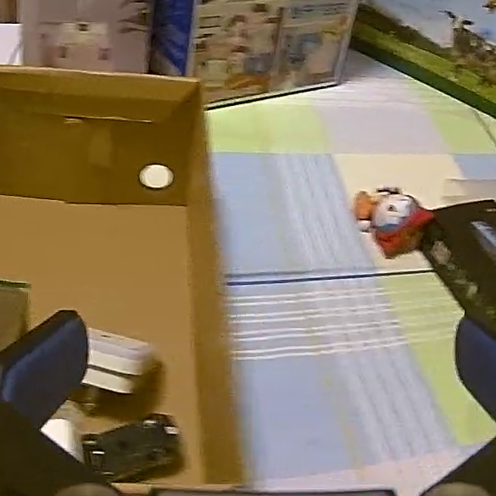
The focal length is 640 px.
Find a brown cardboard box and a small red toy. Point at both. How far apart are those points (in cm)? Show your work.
Brown cardboard box: pixel (9, 174), depth ~ 51.2 cm
Small red toy: pixel (391, 215), depth ~ 54.4 cm
Offset across the image ~ 33.1 cm
Depth offset = 54.4 - 51.2 = 3.2 cm
Straight-line distance = sqrt(offset across the image**2 + depth offset**2) = sqrt(33.1**2 + 3.2**2) = 33.3 cm
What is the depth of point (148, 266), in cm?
49.2
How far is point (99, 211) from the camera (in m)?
0.533
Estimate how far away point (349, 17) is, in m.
0.733
